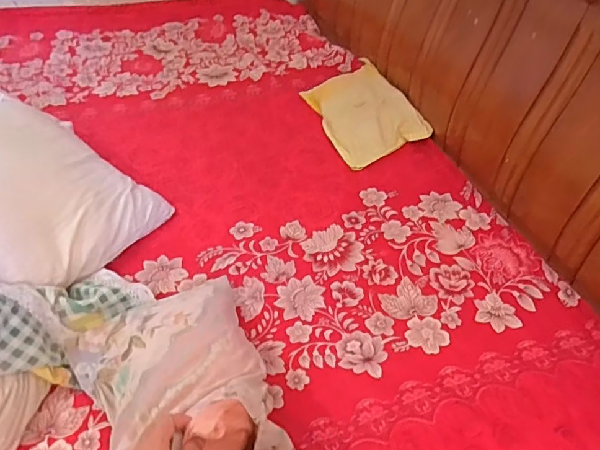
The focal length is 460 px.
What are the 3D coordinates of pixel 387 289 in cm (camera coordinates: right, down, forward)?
(16.2, 11.9, 84.5)

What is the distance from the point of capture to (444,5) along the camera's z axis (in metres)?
1.017

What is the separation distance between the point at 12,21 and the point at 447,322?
5.079 feet

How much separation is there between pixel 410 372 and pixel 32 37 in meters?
1.489

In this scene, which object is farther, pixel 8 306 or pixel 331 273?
pixel 331 273

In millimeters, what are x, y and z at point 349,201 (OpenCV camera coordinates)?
(109, -50, 1006)

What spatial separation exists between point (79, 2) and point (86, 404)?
1.407 m

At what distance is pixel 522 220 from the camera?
89.5 cm

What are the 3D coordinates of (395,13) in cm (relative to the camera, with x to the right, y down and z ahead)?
(24.6, -54.1, 117.7)

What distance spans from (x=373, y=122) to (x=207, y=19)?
0.811 metres

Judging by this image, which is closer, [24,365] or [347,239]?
[24,365]

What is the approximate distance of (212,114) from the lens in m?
1.252

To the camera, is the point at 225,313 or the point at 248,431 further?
the point at 225,313

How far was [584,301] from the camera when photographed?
786 mm

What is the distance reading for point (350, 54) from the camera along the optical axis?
4.722 ft

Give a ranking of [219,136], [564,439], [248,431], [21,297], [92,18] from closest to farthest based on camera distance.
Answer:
[248,431] < [564,439] < [21,297] < [219,136] < [92,18]

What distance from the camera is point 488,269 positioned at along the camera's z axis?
2.821ft

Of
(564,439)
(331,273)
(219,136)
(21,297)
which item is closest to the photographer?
(564,439)

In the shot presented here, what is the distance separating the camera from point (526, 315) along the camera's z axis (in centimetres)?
78.9

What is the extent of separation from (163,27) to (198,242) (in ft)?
3.208

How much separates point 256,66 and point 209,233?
697 millimetres

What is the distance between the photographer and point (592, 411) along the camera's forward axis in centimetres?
65.6

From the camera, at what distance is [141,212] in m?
0.910
